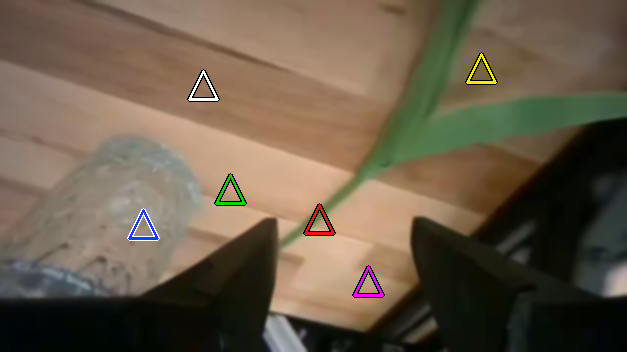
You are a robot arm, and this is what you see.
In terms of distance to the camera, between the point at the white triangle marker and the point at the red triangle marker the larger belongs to the point at the red triangle marker.
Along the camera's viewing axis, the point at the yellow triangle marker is 13.7 cm out.
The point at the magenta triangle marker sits 25.9 cm from the camera.
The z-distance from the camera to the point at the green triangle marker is 20.0 cm.
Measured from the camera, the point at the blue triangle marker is 14.9 cm away.
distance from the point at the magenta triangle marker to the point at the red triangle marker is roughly 8.4 cm
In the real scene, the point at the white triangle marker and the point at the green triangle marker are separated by 7.0 cm, point to point.
